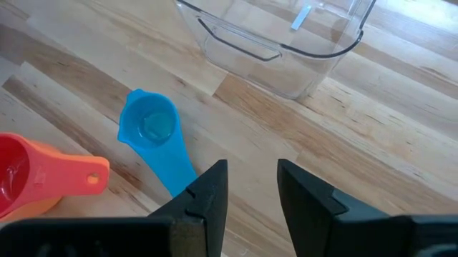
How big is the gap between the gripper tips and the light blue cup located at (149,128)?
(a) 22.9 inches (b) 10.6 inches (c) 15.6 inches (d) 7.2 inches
(d)
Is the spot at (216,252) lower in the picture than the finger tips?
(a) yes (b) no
(a)
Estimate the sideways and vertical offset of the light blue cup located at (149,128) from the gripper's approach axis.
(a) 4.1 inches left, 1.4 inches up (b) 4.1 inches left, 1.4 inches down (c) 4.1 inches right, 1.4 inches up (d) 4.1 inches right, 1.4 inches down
(b)
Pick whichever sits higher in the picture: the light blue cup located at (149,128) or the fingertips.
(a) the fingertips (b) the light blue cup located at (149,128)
(b)
